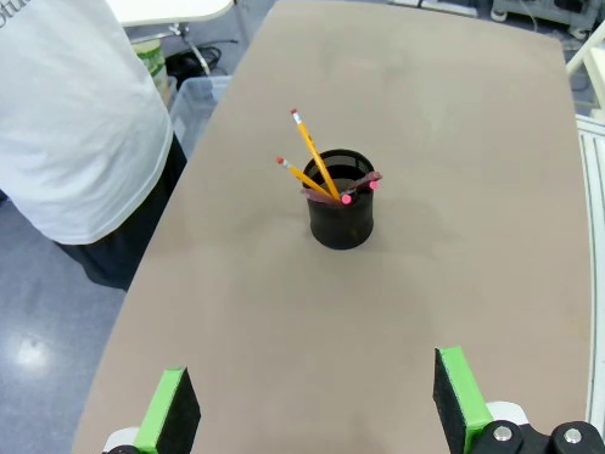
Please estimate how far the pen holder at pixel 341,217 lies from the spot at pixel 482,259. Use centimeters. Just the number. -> 19.6
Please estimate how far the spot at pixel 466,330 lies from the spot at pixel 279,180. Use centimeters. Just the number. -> 32.5
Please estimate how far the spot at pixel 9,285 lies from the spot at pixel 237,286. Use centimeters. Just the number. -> 171.8
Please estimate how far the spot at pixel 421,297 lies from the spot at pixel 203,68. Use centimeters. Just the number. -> 196.6
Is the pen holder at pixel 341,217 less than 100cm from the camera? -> yep
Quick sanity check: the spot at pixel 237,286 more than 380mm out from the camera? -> yep
